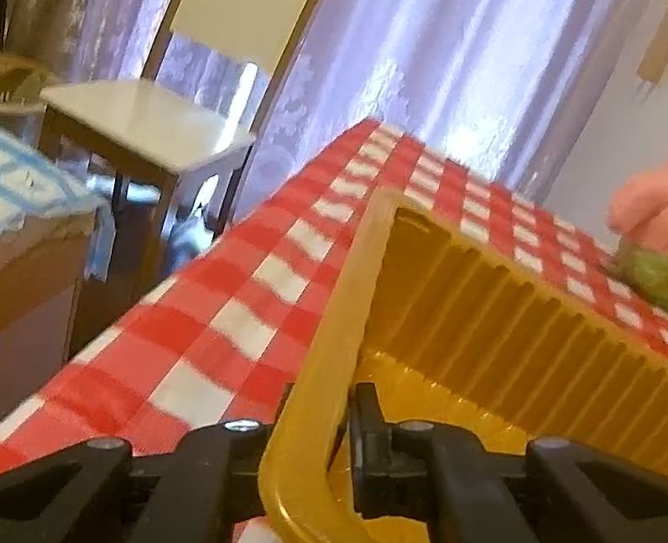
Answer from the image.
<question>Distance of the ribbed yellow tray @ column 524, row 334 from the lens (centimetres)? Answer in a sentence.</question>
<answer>Measured from the camera, the ribbed yellow tray @ column 524, row 334 is 28.0 cm away.</answer>
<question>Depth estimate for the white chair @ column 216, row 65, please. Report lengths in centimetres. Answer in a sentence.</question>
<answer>Measured from the camera, the white chair @ column 216, row 65 is 151.7 cm away.</answer>
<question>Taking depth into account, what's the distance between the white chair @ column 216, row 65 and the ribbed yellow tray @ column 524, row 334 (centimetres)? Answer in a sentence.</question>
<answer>The Euclidean distance from the white chair @ column 216, row 65 to the ribbed yellow tray @ column 524, row 334 measures 141.1 cm.</answer>
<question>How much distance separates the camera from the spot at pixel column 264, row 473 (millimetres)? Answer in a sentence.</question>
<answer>The spot at pixel column 264, row 473 has a depth from the camera of 99 mm.</answer>
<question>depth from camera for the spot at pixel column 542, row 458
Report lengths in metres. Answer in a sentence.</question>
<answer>Measured from the camera, the spot at pixel column 542, row 458 is 0.088 m away.</answer>
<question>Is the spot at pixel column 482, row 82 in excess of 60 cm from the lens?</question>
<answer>Yes.</answer>
